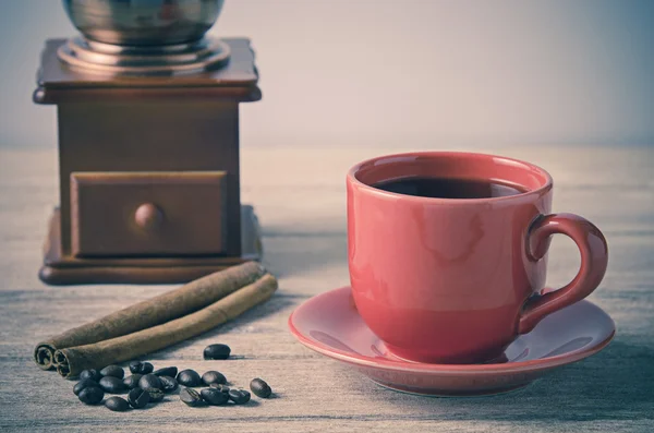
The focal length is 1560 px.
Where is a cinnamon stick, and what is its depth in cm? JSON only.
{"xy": [152, 312], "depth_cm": 75.6}
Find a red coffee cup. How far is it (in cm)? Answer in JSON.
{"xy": [458, 256], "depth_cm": 65.4}
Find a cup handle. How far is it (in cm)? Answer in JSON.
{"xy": [584, 273], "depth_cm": 66.1}
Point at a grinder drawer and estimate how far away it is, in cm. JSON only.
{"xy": [148, 213], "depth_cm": 83.3}
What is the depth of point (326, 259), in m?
0.88
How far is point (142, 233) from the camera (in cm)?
84.2
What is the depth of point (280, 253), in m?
0.89
